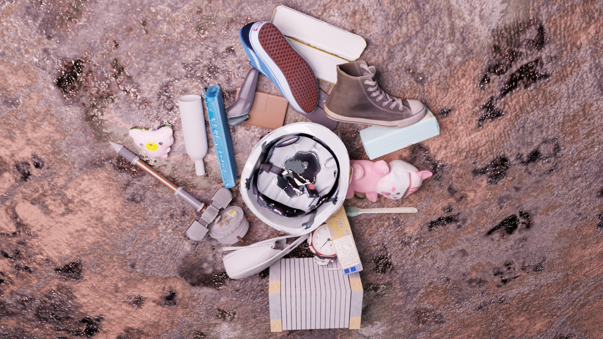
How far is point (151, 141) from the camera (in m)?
1.002
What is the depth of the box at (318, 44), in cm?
94.1
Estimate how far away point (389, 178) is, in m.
1.024
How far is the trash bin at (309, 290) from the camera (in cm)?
121.6
